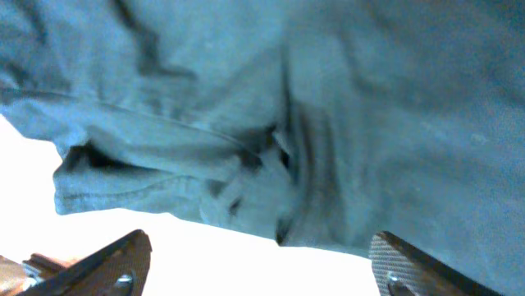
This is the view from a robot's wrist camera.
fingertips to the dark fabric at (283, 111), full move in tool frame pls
right by 1in, then up by 1in, then forward by 4in

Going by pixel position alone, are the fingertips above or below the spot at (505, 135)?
below

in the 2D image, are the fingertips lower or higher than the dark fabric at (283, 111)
lower

